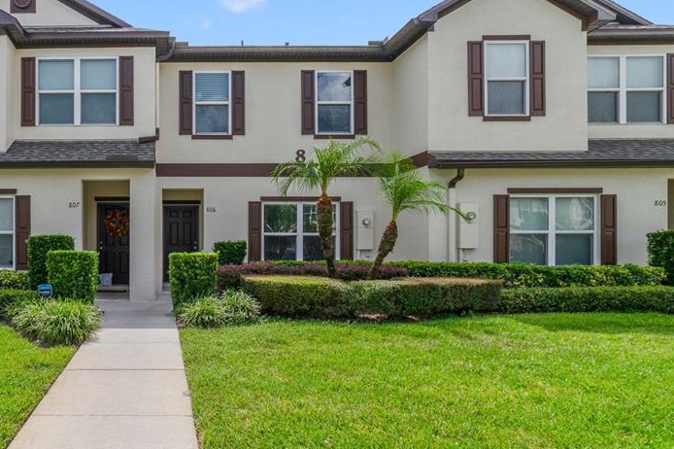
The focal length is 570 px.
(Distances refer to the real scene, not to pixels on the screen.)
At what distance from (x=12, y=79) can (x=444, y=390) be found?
39.3 feet

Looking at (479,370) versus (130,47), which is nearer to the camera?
(479,370)

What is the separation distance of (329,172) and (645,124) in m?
8.36

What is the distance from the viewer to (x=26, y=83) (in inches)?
506

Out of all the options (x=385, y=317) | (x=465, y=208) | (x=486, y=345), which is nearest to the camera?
(x=486, y=345)

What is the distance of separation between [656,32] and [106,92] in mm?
12955

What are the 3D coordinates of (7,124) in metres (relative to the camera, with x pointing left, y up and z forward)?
(7.49, 2.26, 12.37)

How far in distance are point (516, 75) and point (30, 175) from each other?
1109 cm

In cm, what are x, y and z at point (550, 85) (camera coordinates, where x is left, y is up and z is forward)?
(-473, 312, 1312)

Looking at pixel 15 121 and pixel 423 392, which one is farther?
pixel 15 121

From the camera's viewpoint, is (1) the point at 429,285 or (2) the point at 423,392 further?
(1) the point at 429,285

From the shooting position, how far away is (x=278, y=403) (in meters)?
5.34

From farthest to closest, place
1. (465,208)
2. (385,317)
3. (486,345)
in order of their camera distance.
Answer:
(465,208), (385,317), (486,345)

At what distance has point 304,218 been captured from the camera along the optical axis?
1455 centimetres

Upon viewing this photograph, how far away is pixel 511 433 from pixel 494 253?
27.0ft

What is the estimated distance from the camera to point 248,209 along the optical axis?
1434cm

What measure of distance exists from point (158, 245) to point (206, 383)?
8.11 m

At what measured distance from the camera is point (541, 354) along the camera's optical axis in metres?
7.45

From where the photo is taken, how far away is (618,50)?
1402 centimetres

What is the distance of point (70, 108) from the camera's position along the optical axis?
42.8 ft

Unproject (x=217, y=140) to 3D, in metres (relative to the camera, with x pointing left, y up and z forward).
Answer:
(3.06, 2.14, 14.28)

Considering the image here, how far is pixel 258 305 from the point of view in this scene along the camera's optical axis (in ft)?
32.8

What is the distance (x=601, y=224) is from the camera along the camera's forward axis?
13.0 m
